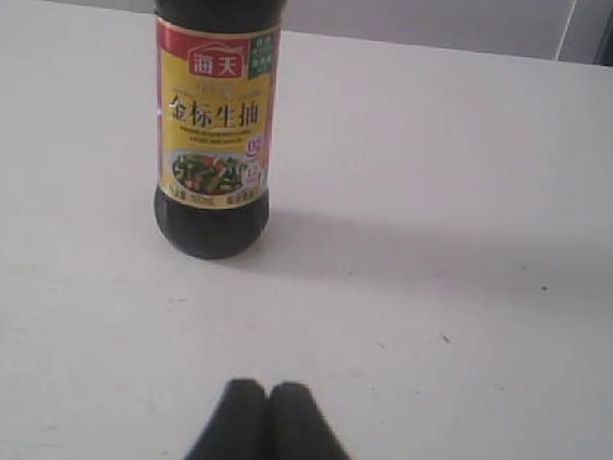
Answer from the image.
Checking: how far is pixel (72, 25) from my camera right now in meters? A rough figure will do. 0.67
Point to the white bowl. not visible
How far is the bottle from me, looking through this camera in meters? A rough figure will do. 0.34
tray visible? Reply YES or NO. NO
